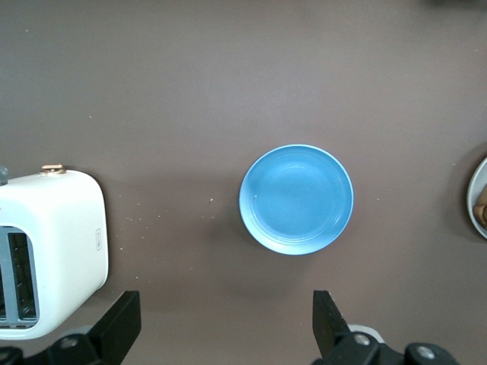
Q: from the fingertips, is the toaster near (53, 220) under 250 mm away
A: no
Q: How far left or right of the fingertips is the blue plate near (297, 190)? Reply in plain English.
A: Close to 101 mm to the right.
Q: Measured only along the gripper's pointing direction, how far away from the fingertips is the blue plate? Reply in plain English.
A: The blue plate is 370 mm ahead.
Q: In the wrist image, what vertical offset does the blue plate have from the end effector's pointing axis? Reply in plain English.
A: It's 21 mm up.
